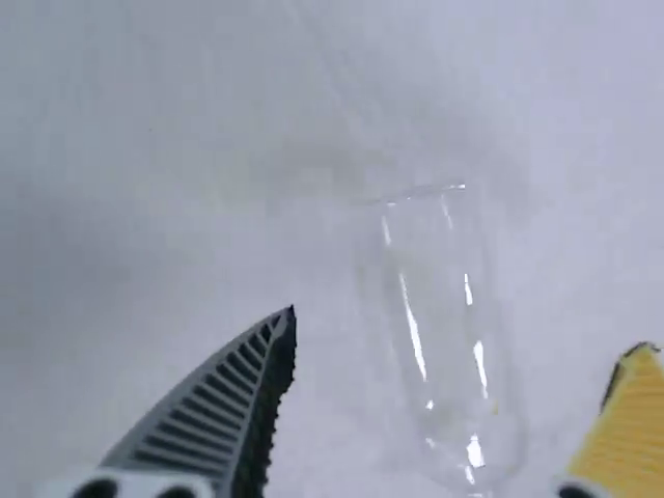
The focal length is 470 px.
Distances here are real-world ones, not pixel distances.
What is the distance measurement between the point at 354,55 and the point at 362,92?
0.047 feet

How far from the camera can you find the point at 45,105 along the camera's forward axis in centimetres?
16.2

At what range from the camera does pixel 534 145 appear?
0.187 m

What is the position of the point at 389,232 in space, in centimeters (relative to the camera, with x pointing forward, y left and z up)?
(18.0, -2.2, 0.7)

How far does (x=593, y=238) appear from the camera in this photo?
191mm

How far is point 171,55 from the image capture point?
16.7 centimetres

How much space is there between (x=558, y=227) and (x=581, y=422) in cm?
8.0

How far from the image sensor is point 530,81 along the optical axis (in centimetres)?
18.6

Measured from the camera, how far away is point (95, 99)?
164mm

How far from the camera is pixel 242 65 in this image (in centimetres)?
17.0

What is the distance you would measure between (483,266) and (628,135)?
0.271 feet

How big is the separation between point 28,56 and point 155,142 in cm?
5.1

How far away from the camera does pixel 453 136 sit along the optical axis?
18.2 centimetres

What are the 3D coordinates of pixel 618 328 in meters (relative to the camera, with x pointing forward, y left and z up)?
(0.192, -0.117, -0.032)

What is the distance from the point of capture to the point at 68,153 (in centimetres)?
16.4

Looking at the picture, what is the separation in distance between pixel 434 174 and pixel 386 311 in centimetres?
5.6

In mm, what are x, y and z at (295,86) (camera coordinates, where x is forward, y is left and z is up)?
(173, 14, 60)

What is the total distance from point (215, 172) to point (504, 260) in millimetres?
116
